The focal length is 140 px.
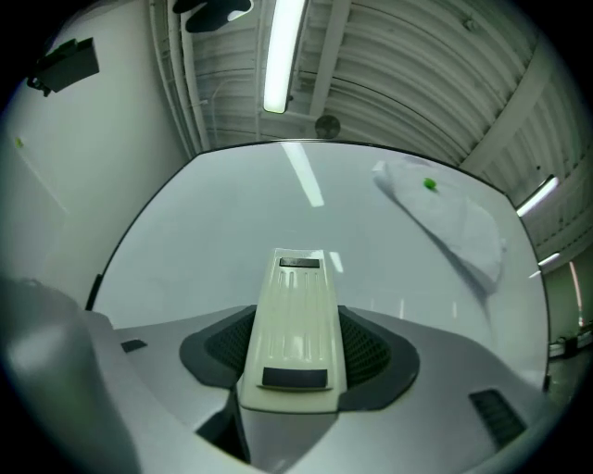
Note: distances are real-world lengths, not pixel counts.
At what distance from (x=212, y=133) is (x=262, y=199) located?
6.742 ft

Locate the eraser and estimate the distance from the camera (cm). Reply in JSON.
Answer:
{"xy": [294, 320], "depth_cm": 9.0}

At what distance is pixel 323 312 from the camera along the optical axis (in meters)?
0.10

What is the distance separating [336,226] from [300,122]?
1404mm

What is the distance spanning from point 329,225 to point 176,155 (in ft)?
7.53

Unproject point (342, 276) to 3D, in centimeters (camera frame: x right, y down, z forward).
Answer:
(5.1, 4.5, 15.0)

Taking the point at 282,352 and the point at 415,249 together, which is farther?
the point at 415,249

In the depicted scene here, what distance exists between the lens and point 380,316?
0.08 meters

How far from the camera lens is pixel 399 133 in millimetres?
1016

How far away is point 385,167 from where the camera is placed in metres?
0.23

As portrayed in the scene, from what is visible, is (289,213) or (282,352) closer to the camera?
(282,352)

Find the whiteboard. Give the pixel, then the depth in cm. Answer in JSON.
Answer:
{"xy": [222, 231], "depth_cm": 20.7}

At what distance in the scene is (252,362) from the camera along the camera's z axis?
6.6cm

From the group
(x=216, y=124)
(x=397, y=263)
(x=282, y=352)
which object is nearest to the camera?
(x=282, y=352)

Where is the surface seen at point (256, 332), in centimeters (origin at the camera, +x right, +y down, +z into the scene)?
(-2.7, 6.5, 8.2)

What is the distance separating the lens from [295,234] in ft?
0.62

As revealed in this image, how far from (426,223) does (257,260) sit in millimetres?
252

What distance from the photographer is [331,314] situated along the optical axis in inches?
3.70

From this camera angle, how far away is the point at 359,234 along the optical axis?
176 millimetres
